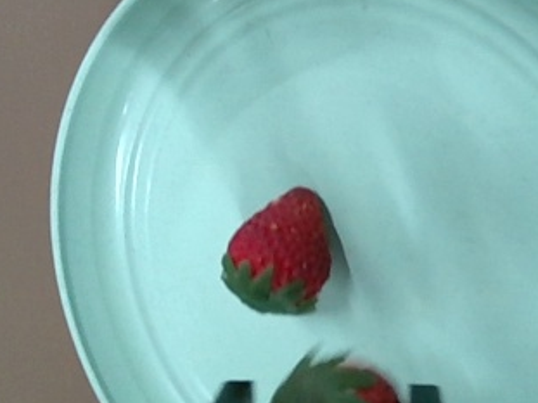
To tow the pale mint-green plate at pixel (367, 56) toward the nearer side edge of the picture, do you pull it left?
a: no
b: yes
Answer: a
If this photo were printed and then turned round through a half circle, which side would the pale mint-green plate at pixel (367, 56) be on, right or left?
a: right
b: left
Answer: b
